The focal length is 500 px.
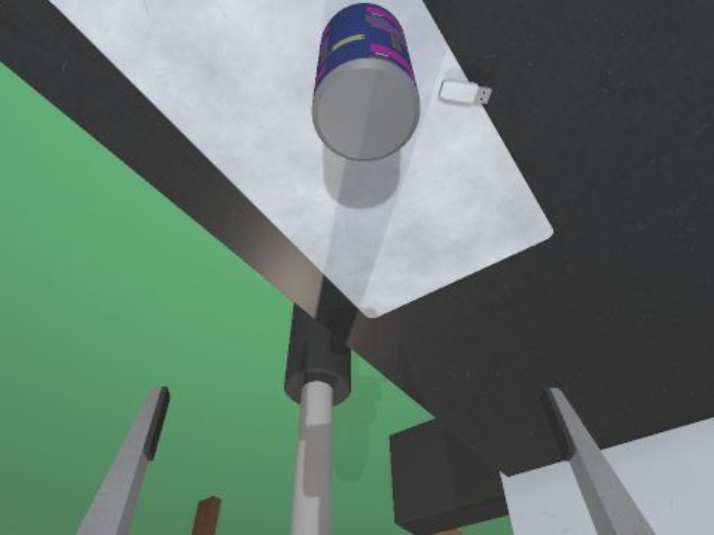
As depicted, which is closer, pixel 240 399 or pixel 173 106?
pixel 173 106

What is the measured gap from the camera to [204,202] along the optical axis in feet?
1.617

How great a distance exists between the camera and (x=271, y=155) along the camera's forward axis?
0.457 meters

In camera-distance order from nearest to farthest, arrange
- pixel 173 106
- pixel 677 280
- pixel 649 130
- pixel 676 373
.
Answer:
pixel 173 106 → pixel 649 130 → pixel 677 280 → pixel 676 373

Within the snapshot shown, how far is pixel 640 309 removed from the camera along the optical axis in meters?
0.601

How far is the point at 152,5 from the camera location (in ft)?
1.215

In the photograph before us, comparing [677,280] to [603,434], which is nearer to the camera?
[677,280]

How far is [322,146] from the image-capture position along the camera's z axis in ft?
1.483

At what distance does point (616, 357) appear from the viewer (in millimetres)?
660

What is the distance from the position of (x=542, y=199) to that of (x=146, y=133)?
375mm

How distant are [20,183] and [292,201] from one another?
128.5 centimetres

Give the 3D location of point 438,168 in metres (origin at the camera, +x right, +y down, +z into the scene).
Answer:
(0.073, -0.091, 0.470)

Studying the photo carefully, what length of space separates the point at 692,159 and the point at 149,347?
1.827 metres

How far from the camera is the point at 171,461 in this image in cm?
247.9

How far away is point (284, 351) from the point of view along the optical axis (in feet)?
6.227

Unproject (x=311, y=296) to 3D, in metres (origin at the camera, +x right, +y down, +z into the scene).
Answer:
(-0.054, 0.034, 0.582)

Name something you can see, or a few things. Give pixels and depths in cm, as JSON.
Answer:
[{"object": "can", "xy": [365, 85], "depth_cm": 29.2}, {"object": "plug", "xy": [464, 91], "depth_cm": 41.3}]

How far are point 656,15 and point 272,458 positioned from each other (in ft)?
7.994
